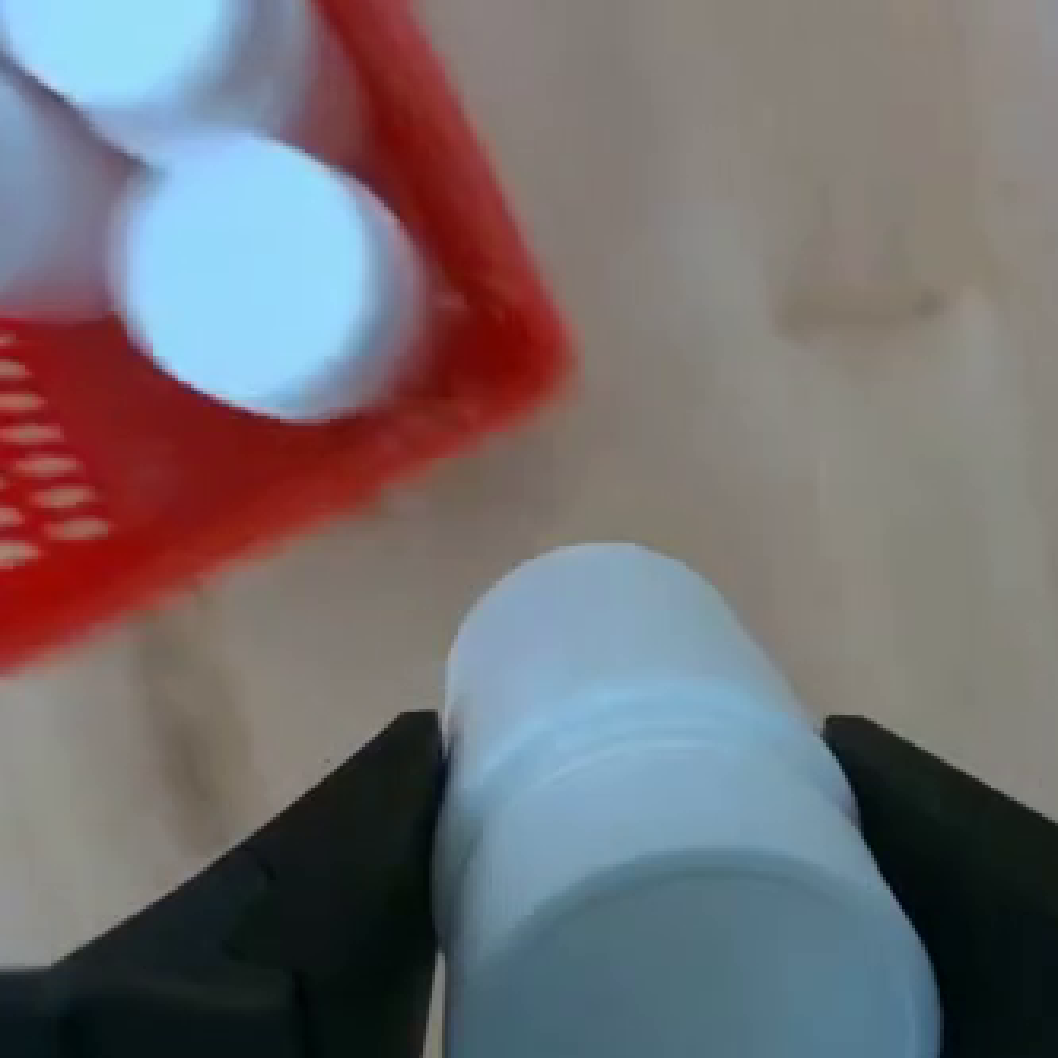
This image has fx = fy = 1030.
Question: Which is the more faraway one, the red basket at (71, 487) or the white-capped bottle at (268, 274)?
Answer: The red basket.

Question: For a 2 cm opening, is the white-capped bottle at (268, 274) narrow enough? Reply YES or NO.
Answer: NO.

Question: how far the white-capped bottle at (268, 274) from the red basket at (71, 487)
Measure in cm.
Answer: 8 cm.

